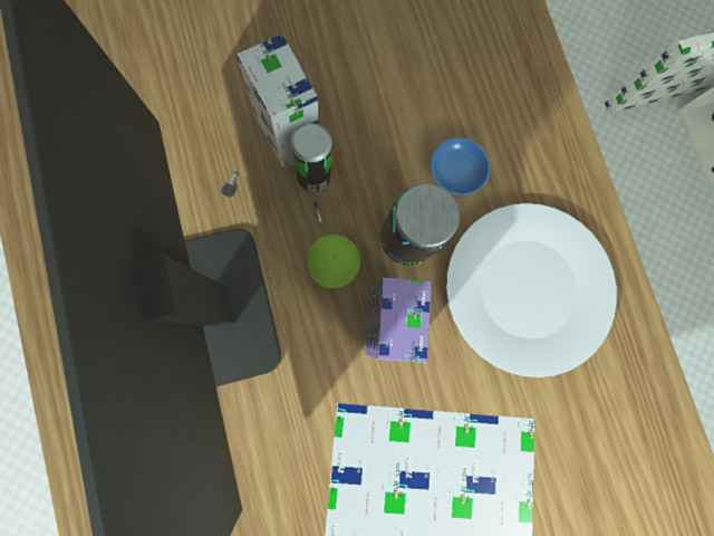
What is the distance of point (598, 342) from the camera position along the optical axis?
0.703 m

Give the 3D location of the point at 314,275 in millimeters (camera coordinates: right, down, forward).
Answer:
(-61, 10, 655)

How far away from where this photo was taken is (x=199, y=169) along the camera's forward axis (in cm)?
71.8

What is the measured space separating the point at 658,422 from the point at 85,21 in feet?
3.584

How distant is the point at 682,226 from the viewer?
1.467 metres

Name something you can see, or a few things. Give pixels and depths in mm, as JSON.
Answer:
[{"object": "monitor", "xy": [123, 297], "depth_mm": 374}, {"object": "box", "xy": [398, 319], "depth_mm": 539}, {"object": "plate", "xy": [531, 290], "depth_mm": 720}]

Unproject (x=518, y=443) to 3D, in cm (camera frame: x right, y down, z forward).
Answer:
(23.9, 26.0, 68.9)

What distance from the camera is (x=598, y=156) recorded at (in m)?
0.765

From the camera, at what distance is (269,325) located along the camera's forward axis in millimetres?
681

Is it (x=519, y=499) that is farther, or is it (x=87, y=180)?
(x=519, y=499)

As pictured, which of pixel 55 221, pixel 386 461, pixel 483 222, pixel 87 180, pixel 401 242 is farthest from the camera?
pixel 483 222

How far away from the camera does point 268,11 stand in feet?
2.510

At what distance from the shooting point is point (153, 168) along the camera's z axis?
1.815ft

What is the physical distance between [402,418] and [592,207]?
45.4cm

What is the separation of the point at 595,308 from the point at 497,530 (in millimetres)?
359

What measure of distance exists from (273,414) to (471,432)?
291 millimetres

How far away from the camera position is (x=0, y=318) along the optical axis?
1.292 metres

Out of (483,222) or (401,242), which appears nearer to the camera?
(401,242)
